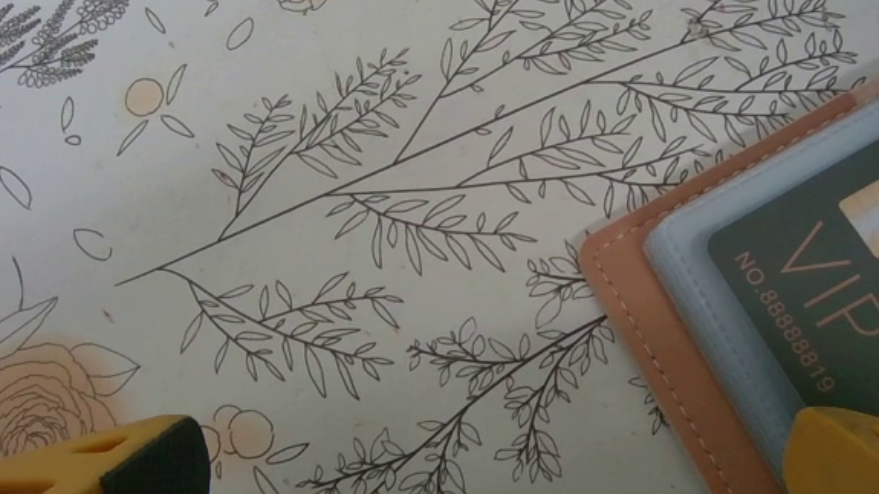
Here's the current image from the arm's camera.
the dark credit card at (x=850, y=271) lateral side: right
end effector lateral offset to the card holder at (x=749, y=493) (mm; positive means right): 43
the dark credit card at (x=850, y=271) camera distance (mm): 97
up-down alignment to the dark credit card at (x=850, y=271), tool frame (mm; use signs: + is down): -22
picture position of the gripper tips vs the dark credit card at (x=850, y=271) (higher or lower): lower
